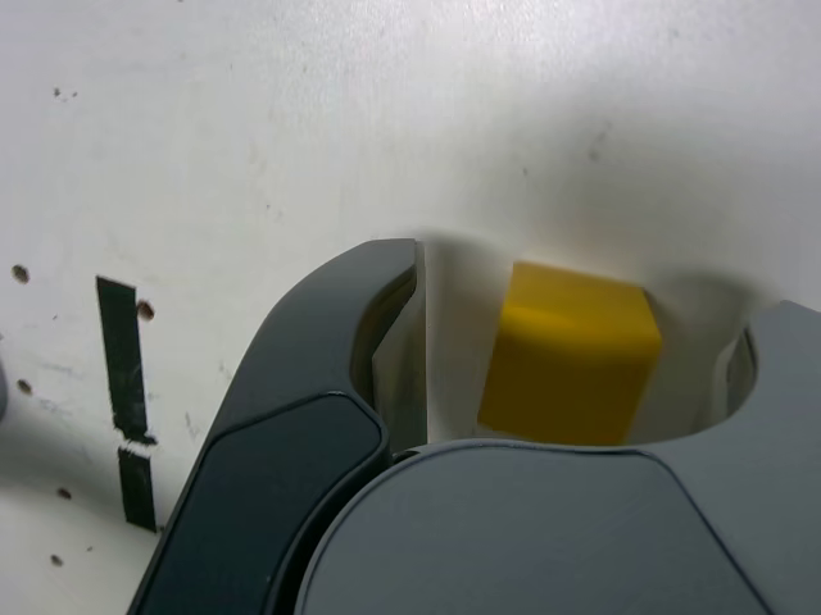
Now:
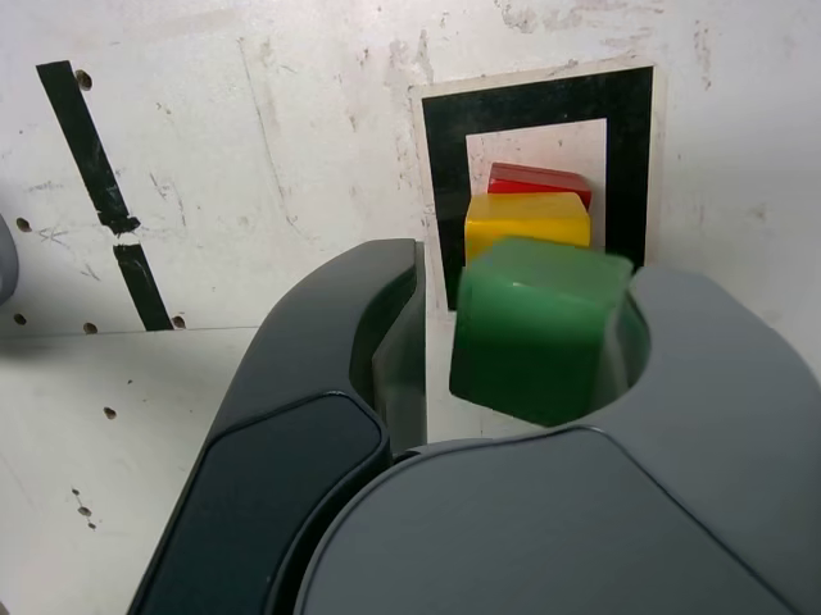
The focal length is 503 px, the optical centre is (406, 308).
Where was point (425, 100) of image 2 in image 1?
hidden
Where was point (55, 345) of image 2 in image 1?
[18, 489]
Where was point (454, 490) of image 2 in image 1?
on the gripper
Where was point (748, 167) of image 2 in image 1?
out of view
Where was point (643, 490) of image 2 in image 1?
on the gripper
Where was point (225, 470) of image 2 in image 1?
on the gripper
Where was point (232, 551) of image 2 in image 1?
on the gripper
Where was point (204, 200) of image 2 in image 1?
hidden
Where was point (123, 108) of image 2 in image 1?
[180, 352]
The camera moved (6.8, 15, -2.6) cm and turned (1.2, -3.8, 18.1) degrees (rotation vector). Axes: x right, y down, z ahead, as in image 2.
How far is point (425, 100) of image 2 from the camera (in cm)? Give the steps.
In image 1: hidden, so can't triangulate
Depth: about 21.7 cm
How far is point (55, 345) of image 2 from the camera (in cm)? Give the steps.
In image 1: (18, 489)
Lens distortion: small
With the camera's turn undone = (18, 489) rotated by (-1.2, 3.8, -18.1) degrees = (138, 596)
Parallax in y = 596 - 345 = 251 px
Pixels from centre = 596 - 308 = 288 px
Depth = (focal length * move down - pixels from centre * move ahead) / parallax = (503 * 15 - 288 * (-2.6)) / 251 = (7545 - (-748.8)) / 251 = 8293.8 / 251 = 33.0 cm
